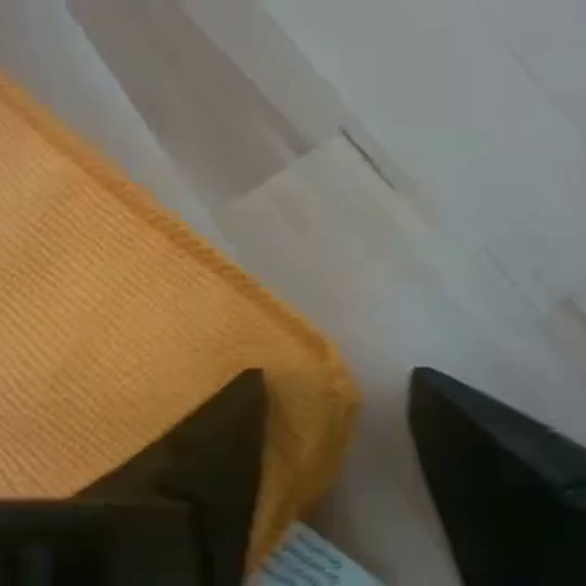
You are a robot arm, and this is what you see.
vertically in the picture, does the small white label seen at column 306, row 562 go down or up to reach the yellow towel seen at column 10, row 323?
Up
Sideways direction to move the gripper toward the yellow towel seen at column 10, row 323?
Left
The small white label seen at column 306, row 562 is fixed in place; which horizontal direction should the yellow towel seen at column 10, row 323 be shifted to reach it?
Right
